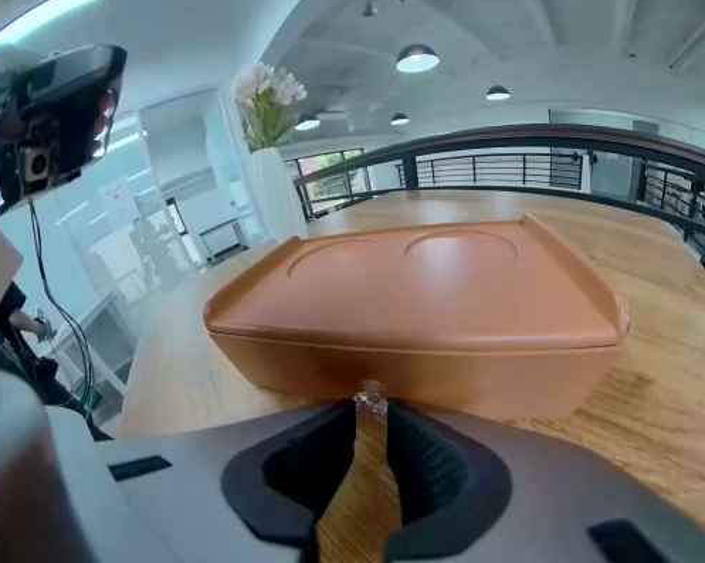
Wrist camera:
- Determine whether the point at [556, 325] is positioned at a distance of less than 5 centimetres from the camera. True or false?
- False
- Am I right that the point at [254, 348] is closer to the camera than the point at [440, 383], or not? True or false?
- False
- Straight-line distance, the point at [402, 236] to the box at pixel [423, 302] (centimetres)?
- 8.9 centimetres
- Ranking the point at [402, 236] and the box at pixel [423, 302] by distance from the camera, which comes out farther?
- The point at [402, 236]
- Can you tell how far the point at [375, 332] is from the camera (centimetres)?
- 10.7 centimetres
